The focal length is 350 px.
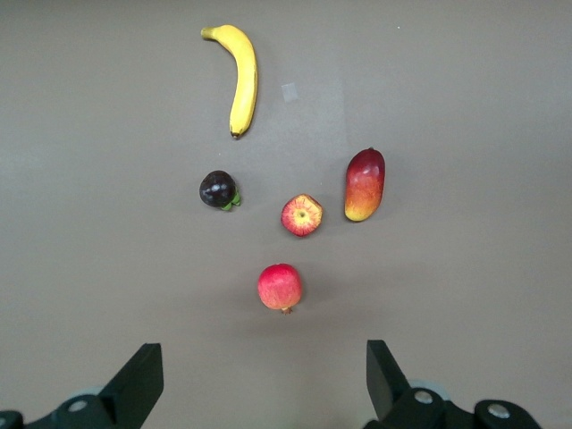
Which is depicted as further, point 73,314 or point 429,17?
point 73,314

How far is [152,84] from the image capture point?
0.61 meters

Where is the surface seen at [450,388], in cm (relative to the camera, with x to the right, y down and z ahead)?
(30.2, 31.9, 64.4)

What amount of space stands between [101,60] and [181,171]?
239 millimetres

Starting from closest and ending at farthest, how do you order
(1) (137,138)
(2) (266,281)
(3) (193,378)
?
(2) (266,281) → (1) (137,138) → (3) (193,378)

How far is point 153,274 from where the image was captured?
639mm

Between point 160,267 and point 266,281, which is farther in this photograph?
point 160,267

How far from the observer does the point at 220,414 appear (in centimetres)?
66.2

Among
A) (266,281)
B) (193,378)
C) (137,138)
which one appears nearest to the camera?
(266,281)

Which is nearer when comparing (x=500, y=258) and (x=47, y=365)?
(x=500, y=258)

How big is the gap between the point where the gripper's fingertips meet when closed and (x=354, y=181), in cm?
43.6

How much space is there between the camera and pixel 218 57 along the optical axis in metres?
0.60

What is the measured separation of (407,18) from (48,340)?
2.887ft

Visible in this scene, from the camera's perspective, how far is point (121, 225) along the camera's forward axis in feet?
2.07

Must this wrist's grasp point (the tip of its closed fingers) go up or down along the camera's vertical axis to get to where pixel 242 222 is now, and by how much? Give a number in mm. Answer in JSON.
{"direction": "up", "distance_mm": 54}

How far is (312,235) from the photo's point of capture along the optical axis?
2.048 feet

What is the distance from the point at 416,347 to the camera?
638 millimetres

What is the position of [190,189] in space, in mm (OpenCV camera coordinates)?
(-176, -53, 622)

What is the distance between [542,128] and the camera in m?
0.60

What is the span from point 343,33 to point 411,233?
0.37 metres

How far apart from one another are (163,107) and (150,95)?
31mm

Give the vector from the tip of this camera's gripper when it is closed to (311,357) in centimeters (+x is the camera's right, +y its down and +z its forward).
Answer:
(5.3, 19.7, 48.2)

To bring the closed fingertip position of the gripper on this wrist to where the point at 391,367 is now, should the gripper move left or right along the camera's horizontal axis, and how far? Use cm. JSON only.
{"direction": "right", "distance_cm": 4.7}

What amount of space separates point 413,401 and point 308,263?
0.53 metres

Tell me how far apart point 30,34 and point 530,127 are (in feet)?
2.91

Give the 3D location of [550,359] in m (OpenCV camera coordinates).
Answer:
(0.483, 0.261, 0.633)

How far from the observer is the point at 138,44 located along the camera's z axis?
1.972ft
